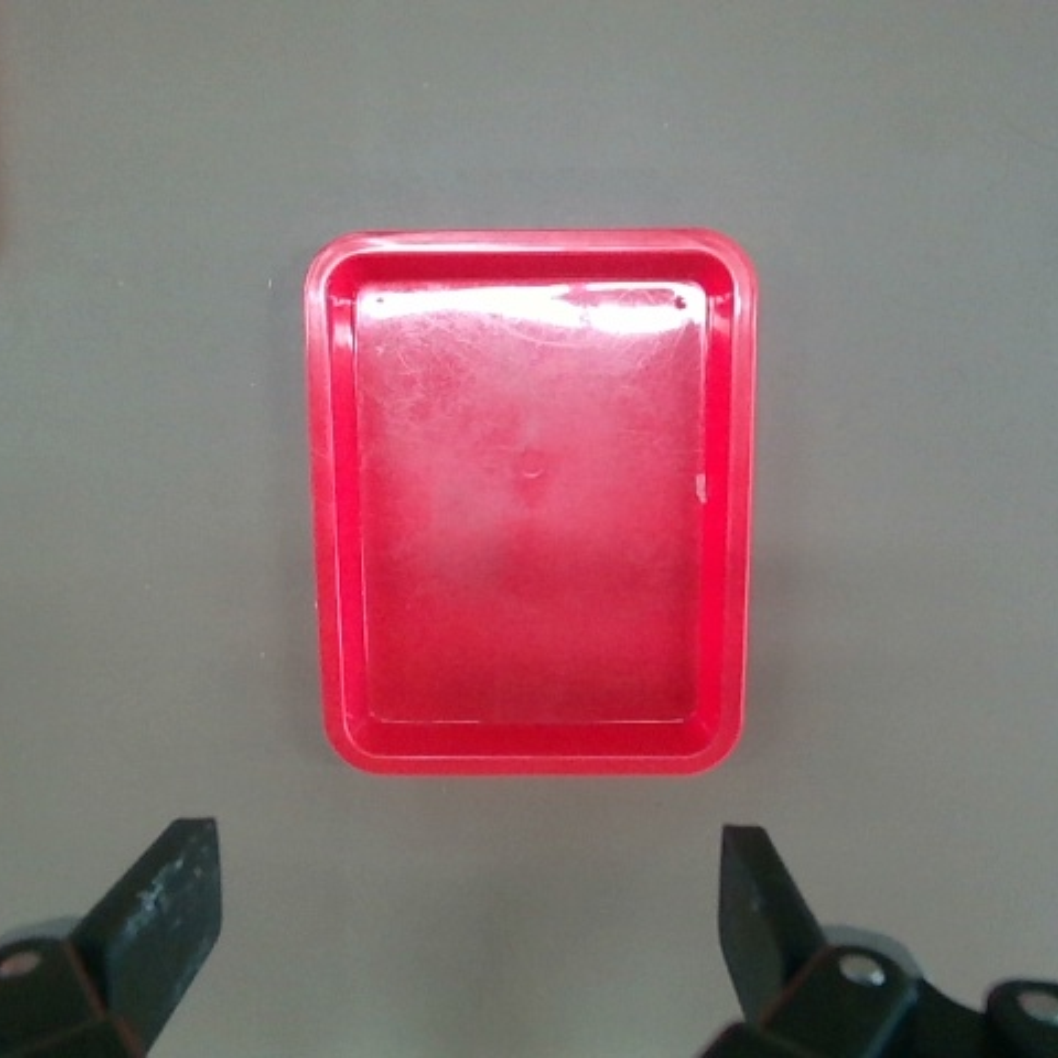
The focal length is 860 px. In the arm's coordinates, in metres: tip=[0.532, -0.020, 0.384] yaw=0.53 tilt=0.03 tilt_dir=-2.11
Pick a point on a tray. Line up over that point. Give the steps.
Tray: at (532, 397)
Where the gripper would land: (526, 547)
Gap right in the image ≈ 0.005 m
Gap up in the image ≈ 0.095 m
Image right, in the arm's axes = (cos(yaw), sin(yaw)) = (cos(0.53), sin(0.53)) = (0.863, 0.506)
Image up, in the arm's axes = (-sin(yaw), cos(yaw)) = (-0.506, 0.863)
Move = gap right × image right + gap up × image up = 0.005 × (0.863, 0.506) + 0.095 × (-0.506, 0.863) = (-0.044, 0.085) m
Target = tip + move = (0.532, -0.020) + (-0.044, 0.085) = (0.488, 0.065) m
Length of the move = √((-0.044)² + 0.085²) = 0.096 m
Already lined up (within 0.02 m)? 0.096 ≥ 0.02, so no
